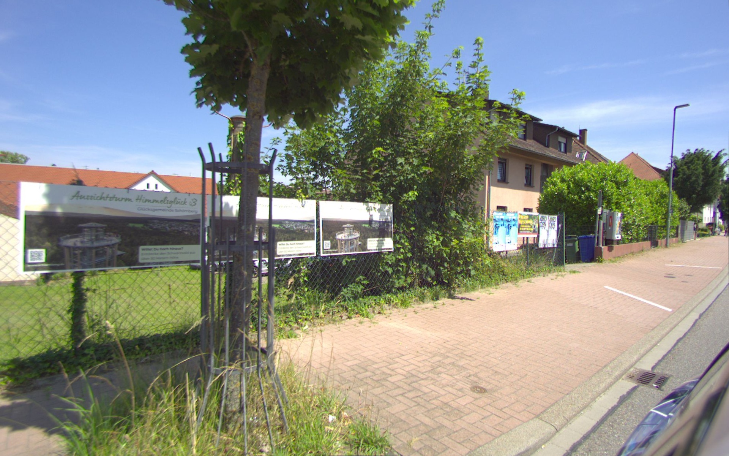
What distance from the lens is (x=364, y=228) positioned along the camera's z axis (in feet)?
18.0

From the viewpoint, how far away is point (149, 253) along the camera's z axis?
3.56m

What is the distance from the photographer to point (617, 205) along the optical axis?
15563mm

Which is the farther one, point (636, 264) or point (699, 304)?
point (636, 264)

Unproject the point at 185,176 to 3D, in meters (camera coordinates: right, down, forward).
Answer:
(-18.10, -4.71, 39.11)

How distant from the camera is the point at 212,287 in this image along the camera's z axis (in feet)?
55.4

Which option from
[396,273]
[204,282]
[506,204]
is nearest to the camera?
[396,273]

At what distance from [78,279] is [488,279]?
6.90 m

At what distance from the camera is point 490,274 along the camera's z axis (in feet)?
26.0

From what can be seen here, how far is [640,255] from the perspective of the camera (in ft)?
52.4

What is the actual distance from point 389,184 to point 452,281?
2258 millimetres

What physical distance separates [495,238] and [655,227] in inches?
731

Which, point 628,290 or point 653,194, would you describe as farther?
point 653,194

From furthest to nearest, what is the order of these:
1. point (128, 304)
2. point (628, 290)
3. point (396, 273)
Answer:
point (128, 304)
point (628, 290)
point (396, 273)

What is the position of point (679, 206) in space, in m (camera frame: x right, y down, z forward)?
(22.84, -1.16, 26.93)

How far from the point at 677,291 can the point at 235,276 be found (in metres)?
9.35

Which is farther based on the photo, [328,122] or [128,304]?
[128,304]

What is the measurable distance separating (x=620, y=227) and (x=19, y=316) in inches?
843

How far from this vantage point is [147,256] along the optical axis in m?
3.53

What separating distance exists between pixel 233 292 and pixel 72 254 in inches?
489

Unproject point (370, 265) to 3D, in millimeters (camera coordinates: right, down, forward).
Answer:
(165, 625, 5922)

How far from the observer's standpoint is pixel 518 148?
73.6 ft

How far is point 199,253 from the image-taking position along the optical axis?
12.8 ft
